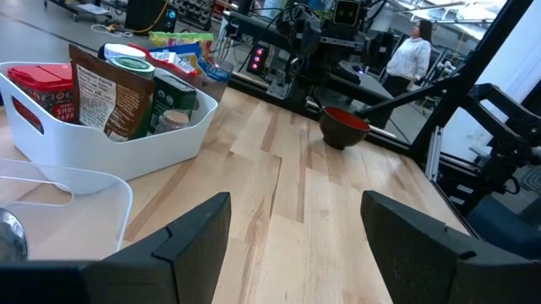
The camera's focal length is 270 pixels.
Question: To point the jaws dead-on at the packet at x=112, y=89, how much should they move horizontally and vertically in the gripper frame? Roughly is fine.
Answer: Left 17 cm / up 2 cm

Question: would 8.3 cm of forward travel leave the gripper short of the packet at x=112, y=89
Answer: Yes

